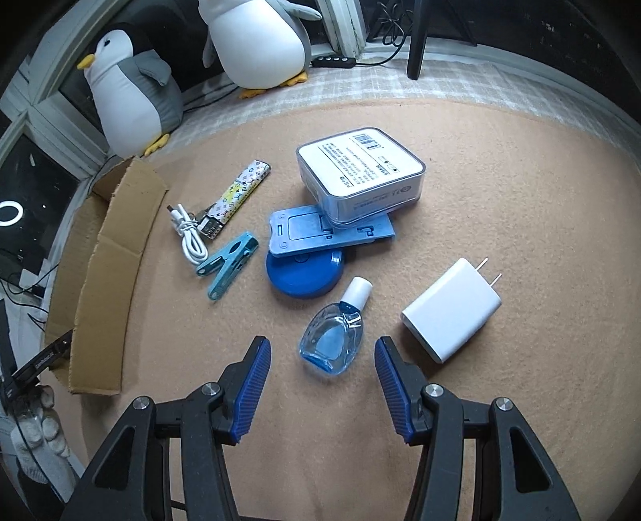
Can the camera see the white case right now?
yes
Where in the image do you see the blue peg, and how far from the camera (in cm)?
(x=228, y=264), 17 centimetres
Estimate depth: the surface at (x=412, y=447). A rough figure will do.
I'd say 11 centimetres.
